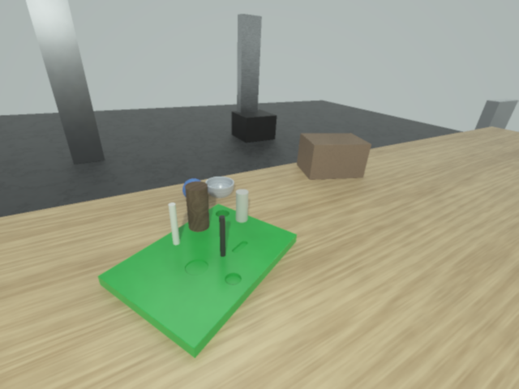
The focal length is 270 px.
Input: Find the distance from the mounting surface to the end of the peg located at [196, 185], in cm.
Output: Around 7cm
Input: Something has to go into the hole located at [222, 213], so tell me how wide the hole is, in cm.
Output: Around 2cm
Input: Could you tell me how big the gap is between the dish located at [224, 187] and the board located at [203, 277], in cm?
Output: Around 4cm
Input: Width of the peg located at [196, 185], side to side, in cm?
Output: Around 3cm
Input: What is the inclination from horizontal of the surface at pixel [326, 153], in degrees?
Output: Around 90°
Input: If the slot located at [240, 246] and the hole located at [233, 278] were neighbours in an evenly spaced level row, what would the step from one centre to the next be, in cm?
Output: Around 6cm
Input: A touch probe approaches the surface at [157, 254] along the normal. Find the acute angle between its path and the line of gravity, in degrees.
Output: Around 0°
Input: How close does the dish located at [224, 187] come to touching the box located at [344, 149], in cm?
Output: Around 18cm
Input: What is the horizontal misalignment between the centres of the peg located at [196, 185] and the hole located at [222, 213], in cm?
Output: Around 5cm
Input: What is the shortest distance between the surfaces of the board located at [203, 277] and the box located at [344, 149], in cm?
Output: Around 22cm
